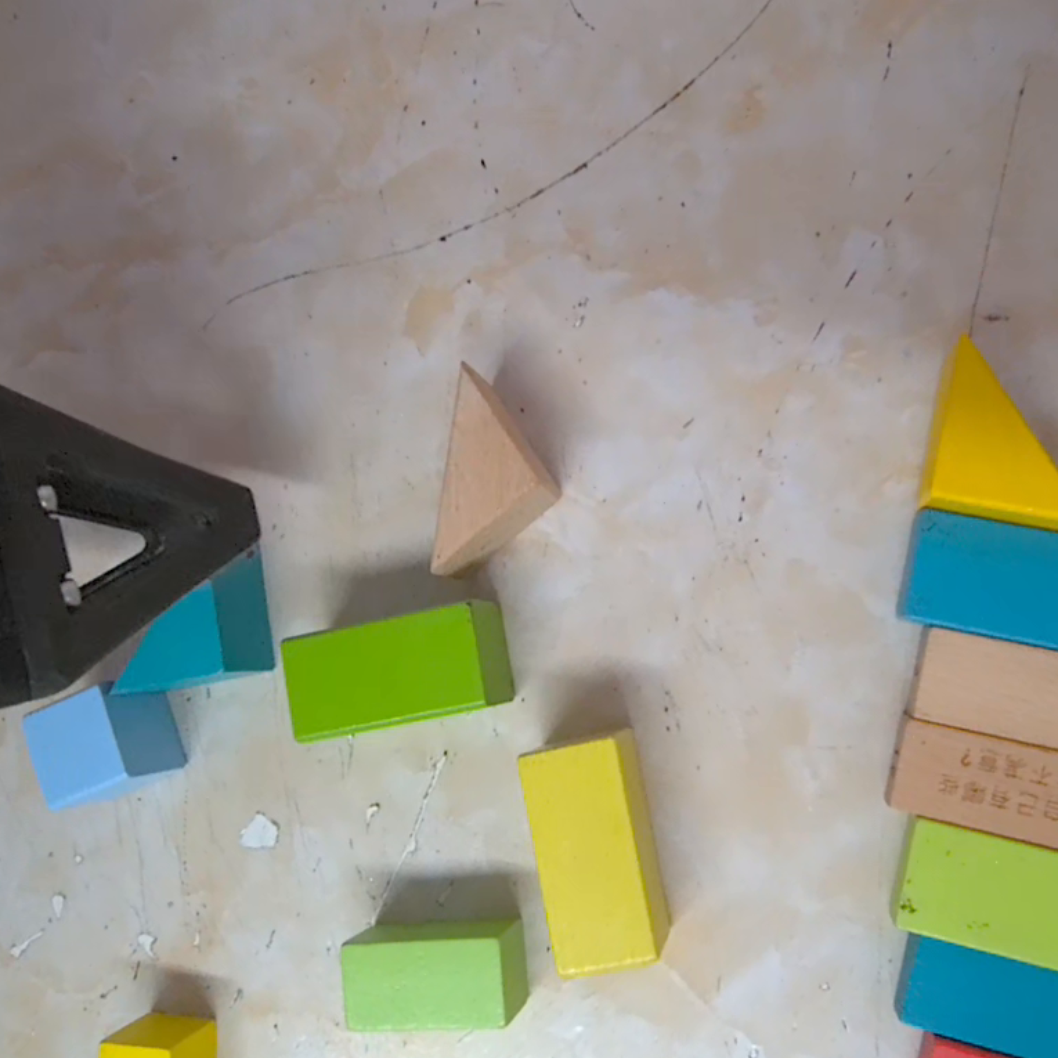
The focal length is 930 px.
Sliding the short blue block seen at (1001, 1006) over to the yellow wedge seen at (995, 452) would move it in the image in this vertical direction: up.
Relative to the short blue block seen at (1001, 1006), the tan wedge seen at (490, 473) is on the left in the image.
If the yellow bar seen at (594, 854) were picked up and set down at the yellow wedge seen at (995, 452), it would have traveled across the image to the right.
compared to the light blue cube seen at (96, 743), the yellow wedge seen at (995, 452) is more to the right in this shot.
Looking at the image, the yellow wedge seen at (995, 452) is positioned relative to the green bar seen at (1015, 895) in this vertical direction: up.
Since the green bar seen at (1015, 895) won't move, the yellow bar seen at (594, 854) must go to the right in the image to meet it.
